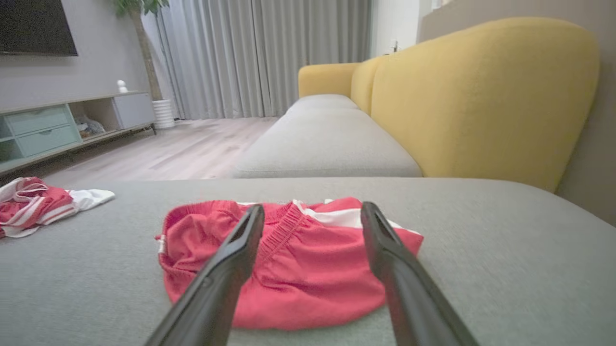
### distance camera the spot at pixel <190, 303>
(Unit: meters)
0.062 m

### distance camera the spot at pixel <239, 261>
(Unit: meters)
0.081 m

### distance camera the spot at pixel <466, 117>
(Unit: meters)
0.531 m

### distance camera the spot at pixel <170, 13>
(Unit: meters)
3.199 m

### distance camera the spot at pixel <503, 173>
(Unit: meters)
0.556 m

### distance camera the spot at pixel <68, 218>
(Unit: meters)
0.368 m

